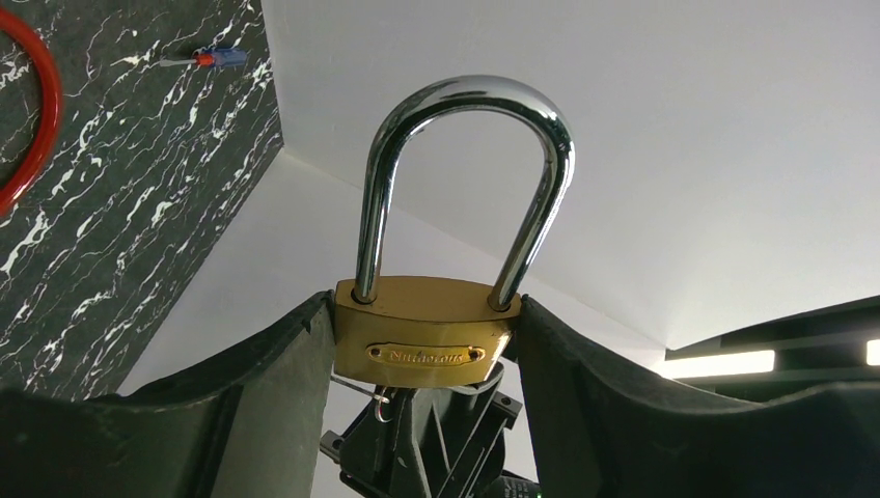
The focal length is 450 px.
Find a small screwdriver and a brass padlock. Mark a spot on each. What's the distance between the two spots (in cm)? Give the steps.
Small screwdriver: pixel (221, 57), depth ≈ 55.0 cm
Brass padlock: pixel (422, 332), depth ≈ 13.2 cm
Offset in the image plane ≈ 37.0 cm
Depth offset = 55.0 − 13.2 = 41.8 cm
Distance = √(offset in the image plane² + depth offset²) = √(37.0² + 41.8²) = 55.8 cm
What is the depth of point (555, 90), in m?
0.560
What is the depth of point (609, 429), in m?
0.072
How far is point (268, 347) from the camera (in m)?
0.098
